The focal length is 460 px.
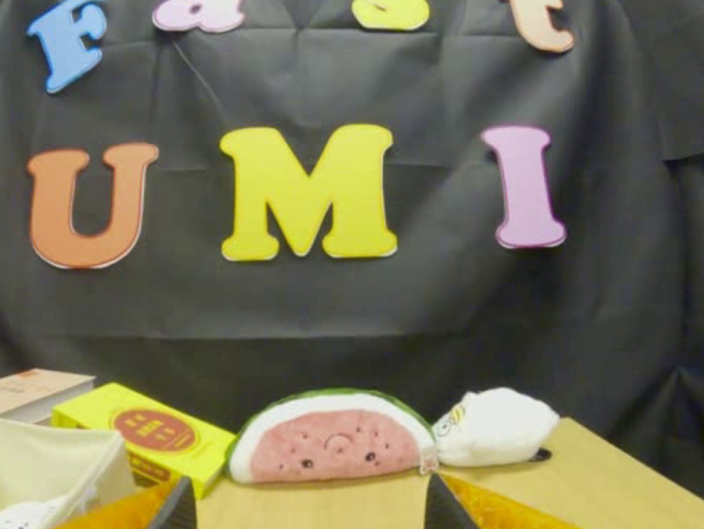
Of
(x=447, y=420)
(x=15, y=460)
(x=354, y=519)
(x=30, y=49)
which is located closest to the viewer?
(x=15, y=460)

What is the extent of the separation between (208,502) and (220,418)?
38.8cm

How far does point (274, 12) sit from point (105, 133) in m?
0.509

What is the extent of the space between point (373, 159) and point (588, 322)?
62.3 centimetres

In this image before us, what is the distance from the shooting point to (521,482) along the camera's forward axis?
52.0 centimetres

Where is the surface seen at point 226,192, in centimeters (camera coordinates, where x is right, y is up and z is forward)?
(-25.4, 17.1, 91.7)

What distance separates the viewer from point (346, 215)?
3.024 ft

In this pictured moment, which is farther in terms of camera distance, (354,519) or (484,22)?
(484,22)

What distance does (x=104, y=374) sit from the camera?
85.9cm

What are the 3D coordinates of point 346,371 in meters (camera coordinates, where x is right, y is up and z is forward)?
(-0.010, -0.242, 0.901)

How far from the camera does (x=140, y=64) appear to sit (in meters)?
0.912

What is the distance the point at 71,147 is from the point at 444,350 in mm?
974

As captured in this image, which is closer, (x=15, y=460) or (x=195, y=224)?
(x=15, y=460)

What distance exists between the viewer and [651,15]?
81.9cm

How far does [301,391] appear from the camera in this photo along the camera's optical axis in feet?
2.925

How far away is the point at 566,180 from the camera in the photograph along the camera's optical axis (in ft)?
3.078

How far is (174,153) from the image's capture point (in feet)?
2.992
